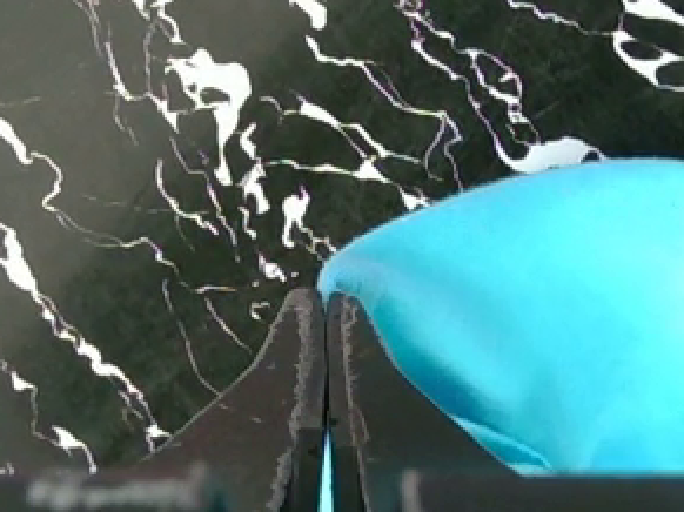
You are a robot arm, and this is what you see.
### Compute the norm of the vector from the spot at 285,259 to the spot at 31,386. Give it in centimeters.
About 13.7 cm.

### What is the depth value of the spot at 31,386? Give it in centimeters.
About 41.4 cm.

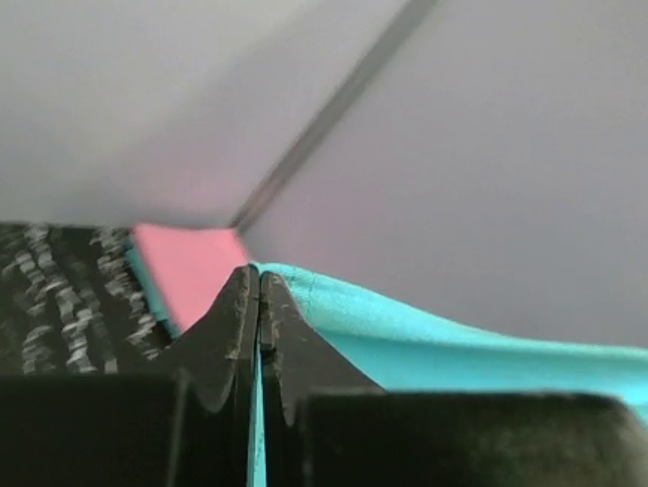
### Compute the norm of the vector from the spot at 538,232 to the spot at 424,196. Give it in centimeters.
About 19.0 cm.

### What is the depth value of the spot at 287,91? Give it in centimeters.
About 99.4 cm.

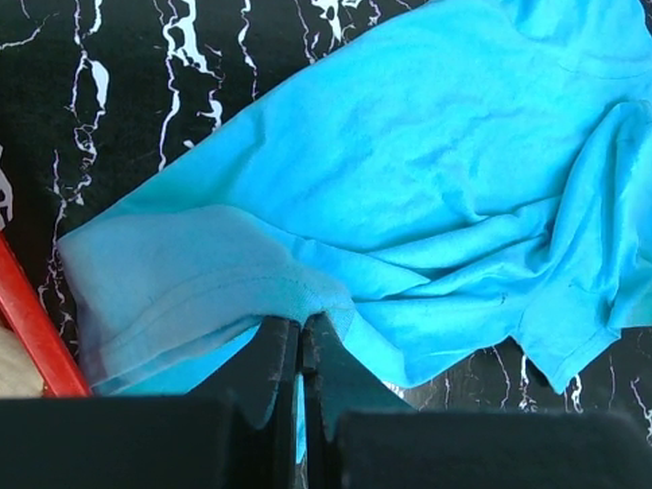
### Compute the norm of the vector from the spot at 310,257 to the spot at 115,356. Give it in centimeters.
About 13.9 cm.

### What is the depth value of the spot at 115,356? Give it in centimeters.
About 24.6 cm.

